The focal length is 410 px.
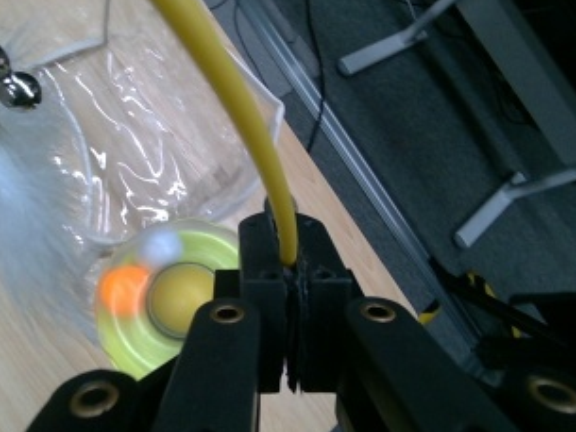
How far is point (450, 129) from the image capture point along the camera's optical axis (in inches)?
68.83

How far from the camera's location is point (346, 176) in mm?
1462

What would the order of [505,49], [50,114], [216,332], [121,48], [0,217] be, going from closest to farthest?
[216,332] < [0,217] < [50,114] < [121,48] < [505,49]

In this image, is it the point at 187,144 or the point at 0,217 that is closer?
the point at 0,217

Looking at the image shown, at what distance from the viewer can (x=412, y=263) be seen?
1.501 m

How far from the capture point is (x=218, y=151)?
0.510 metres

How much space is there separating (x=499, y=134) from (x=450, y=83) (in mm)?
314

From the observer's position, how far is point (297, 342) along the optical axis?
84mm

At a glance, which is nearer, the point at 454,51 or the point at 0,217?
the point at 0,217

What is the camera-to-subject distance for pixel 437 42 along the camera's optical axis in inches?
72.71

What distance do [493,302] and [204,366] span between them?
152.9 cm

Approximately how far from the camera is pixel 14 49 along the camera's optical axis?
0.426 metres

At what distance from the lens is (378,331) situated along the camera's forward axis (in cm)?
6.9

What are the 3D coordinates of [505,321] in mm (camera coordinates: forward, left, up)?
(1378, -684, -337)

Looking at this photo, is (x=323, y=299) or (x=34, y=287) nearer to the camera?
(x=323, y=299)

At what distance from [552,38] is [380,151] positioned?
664mm

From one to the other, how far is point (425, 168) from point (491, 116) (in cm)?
50.5

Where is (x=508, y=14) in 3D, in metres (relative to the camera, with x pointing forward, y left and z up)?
(1.467, -0.740, 0.684)

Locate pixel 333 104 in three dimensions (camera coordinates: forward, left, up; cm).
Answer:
(151.2, -15.9, 40.3)

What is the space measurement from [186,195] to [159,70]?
16.4 cm

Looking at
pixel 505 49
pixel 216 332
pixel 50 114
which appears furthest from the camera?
pixel 505 49

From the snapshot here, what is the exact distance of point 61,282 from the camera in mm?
395

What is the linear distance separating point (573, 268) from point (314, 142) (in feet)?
4.239
